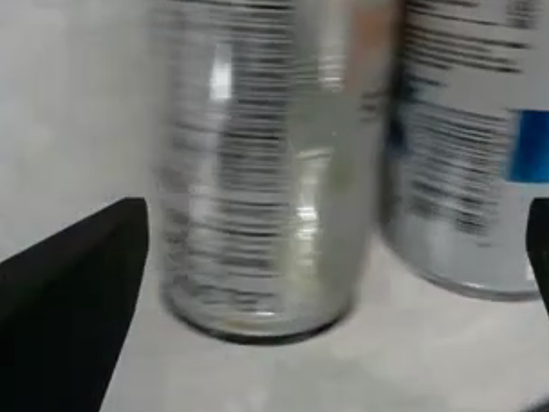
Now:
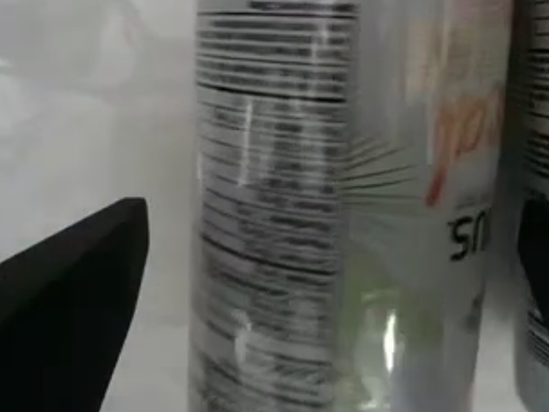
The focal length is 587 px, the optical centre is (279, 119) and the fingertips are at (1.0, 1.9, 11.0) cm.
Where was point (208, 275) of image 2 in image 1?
[171, 147]
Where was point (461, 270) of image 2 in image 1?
[367, 129]
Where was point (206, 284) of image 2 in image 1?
[169, 154]
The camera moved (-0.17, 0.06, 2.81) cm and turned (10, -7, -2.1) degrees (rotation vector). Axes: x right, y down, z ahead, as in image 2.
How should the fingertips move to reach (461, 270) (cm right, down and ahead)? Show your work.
In image 1: (367, 129)
Lens distortion: small
With the camera's turn undone = (367, 129) rotated by (-10, 7, 2.1) degrees = (442, 239)
Disparity in y = 239 - 270 = -31 px
Pixels from centre = 239 - 119 = 120 px
Depth = (focal length * move down - pixels from centre * move ahead) / disparity = (587 * 0.06 - 120 * 2.81) / (-31) = (35.22 - 337.2) / (-31) = -301.98 / (-31) = 9.7 cm
Right of the camera = (x - centre x) * depth / focal length = (461 - 279) * 9.7 / 587 = 3.0 cm
Down from the camera = (y - centre y) * depth / focal length = (270 - 119) * 9.7 / 587 = 2.5 cm
Offset = (right, down, depth) - fingertips = (3.0, 2.5, 9.7) - (1.0, 1.9, 11.0) = (2.0, 0.6, -1.3) cm
Between the fingers? maybe
